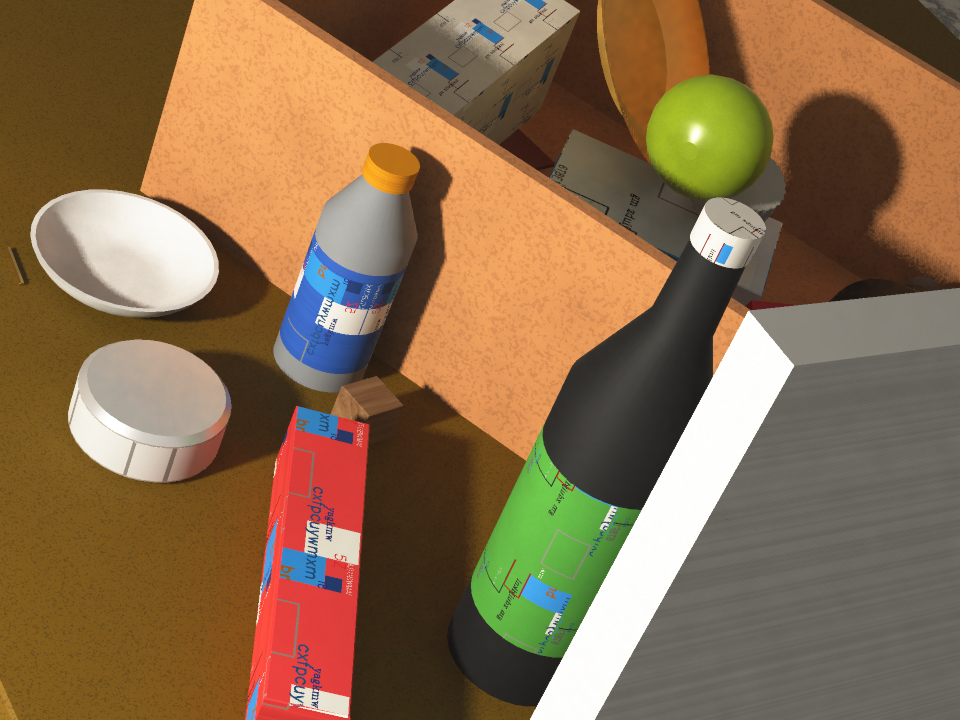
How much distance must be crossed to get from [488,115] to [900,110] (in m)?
0.296

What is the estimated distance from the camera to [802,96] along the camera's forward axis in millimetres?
1480

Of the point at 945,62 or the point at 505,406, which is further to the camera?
the point at 945,62

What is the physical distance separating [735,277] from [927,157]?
55.7 centimetres

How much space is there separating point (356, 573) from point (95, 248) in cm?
31.3

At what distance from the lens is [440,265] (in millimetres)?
1209

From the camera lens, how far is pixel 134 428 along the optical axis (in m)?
1.093

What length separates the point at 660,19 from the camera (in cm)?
145.2

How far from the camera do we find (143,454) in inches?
43.21

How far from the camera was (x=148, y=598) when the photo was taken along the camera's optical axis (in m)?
1.053

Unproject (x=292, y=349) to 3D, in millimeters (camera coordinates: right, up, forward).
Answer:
(-110, 6, 1212)

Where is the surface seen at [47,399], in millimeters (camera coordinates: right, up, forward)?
(-239, -22, 1139)

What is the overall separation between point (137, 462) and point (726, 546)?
0.615 meters

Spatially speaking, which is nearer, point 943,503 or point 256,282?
point 943,503

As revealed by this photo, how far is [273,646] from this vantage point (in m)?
0.995

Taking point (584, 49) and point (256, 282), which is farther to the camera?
point (584, 49)

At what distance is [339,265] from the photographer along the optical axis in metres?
1.166
